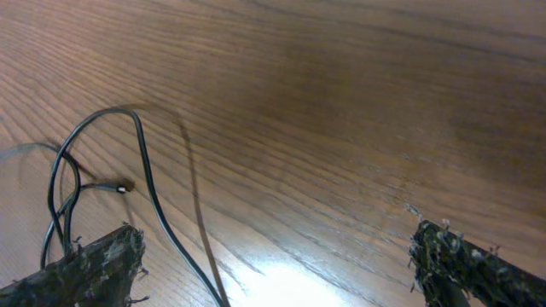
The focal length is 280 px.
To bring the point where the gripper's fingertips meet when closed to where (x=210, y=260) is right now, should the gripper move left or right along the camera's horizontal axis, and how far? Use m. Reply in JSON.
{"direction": "left", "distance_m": 0.044}

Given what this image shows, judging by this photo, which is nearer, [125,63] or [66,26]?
[125,63]

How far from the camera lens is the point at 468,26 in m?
0.142

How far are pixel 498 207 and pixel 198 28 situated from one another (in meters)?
0.228

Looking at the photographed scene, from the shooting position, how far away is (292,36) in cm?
18.5

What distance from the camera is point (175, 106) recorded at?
8.94 inches

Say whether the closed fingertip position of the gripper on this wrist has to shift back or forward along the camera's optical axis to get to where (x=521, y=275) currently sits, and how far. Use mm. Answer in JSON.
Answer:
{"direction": "back", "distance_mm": 33}

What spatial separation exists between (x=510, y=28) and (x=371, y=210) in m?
0.114

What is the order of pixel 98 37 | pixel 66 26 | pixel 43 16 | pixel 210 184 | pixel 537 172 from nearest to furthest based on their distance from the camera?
pixel 537 172, pixel 210 184, pixel 98 37, pixel 66 26, pixel 43 16

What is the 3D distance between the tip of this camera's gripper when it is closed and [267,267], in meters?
0.099

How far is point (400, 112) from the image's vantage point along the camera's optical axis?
15.4cm

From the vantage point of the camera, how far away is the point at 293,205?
17.9 centimetres

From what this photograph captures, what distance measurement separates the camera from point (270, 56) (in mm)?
191

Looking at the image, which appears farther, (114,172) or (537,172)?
(114,172)

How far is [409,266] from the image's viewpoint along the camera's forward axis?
5.85 inches

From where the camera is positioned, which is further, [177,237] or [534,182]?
[177,237]

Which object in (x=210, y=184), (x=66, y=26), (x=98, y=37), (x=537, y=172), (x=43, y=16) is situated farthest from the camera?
(x=43, y=16)

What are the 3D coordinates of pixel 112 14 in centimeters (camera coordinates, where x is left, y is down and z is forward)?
(15.5, -13.5, 26.9)

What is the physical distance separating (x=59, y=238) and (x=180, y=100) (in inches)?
8.12

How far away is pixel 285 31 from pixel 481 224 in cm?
16.0

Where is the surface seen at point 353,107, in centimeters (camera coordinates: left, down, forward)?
(-5.0, -2.7, 16.6)

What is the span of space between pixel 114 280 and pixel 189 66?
177 mm

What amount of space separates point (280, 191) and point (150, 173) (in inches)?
4.72

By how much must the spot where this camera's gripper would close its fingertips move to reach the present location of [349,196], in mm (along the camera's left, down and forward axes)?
(-47, -9, 69)

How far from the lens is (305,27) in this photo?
0.595 ft

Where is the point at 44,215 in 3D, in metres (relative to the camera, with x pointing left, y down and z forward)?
(0.249, 0.070, 0.302)

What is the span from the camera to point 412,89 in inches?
6.00
